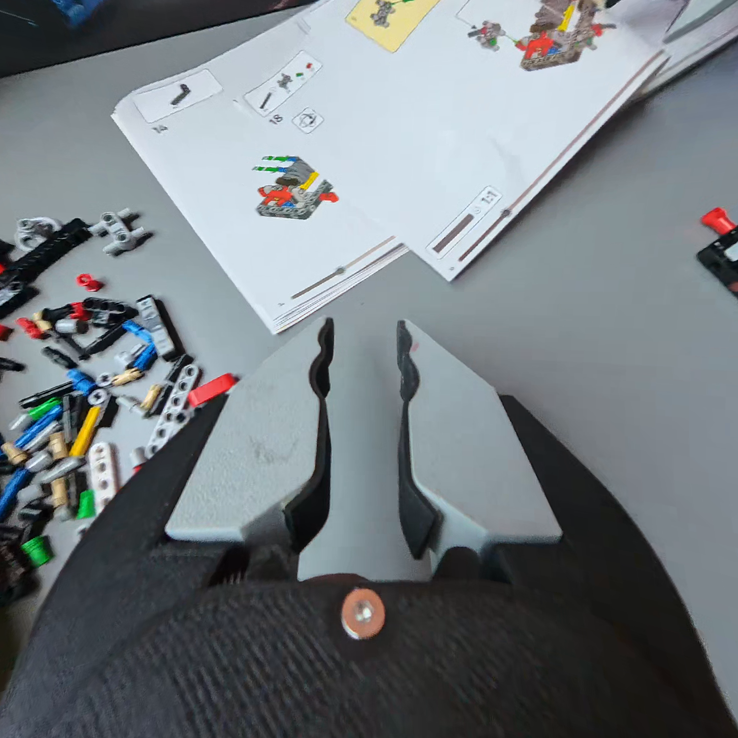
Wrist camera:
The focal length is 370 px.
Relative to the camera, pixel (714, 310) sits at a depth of 21 cm.
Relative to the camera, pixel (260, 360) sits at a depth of 19 cm.
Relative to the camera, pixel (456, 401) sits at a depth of 9 cm.
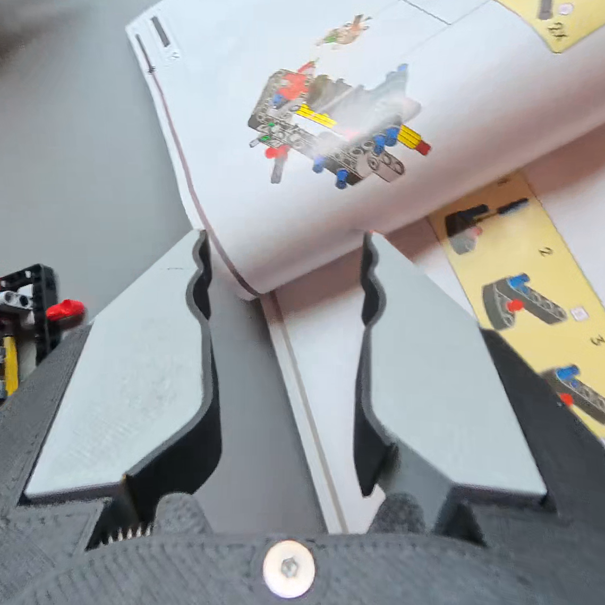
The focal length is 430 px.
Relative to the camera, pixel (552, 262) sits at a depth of 16 cm.
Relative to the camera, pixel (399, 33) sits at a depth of 16 cm.
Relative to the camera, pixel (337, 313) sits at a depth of 18 cm.
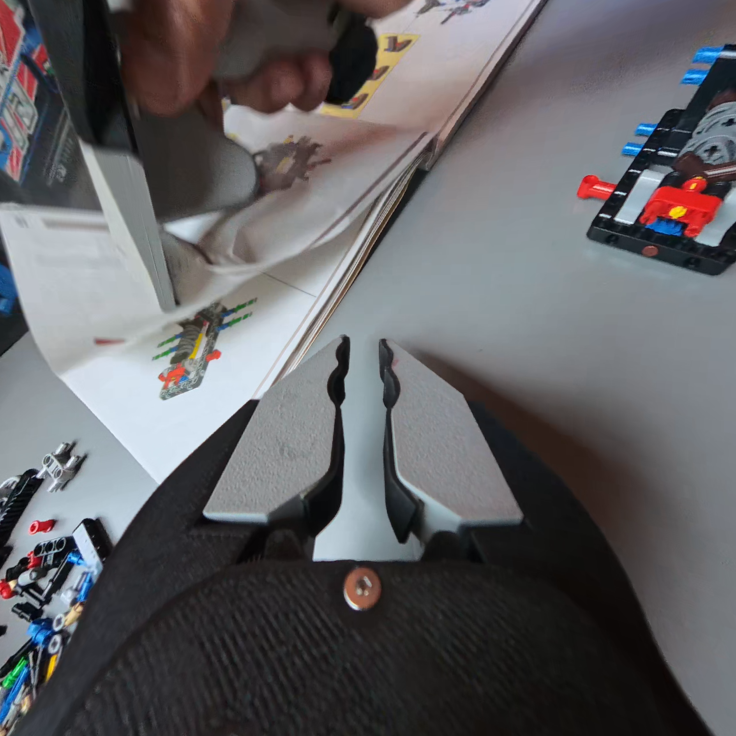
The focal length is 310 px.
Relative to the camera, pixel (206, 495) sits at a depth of 7 cm.
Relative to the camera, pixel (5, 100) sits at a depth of 19 cm.
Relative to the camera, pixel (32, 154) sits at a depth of 21 cm.
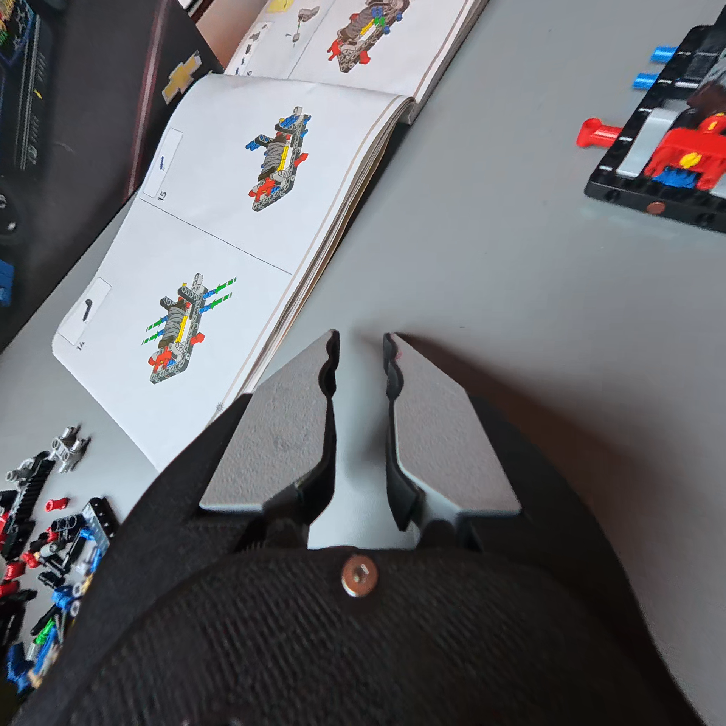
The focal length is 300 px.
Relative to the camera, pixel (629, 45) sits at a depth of 15 cm.
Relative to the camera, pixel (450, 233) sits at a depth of 16 cm.
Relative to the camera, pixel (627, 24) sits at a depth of 15 cm.
